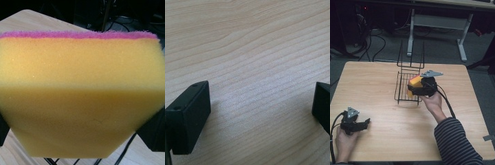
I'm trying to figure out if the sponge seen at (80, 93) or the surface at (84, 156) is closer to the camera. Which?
The sponge seen at (80, 93).
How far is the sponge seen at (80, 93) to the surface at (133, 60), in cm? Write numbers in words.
Two centimetres.
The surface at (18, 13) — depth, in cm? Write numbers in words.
Forty-nine centimetres.
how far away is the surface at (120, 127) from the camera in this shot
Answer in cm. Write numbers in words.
Seven centimetres.
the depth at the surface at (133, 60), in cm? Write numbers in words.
Five centimetres.
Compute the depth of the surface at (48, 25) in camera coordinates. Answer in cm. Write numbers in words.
Forty-four centimetres.
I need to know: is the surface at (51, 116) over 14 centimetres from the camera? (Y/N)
N.
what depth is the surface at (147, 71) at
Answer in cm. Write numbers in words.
Five centimetres.
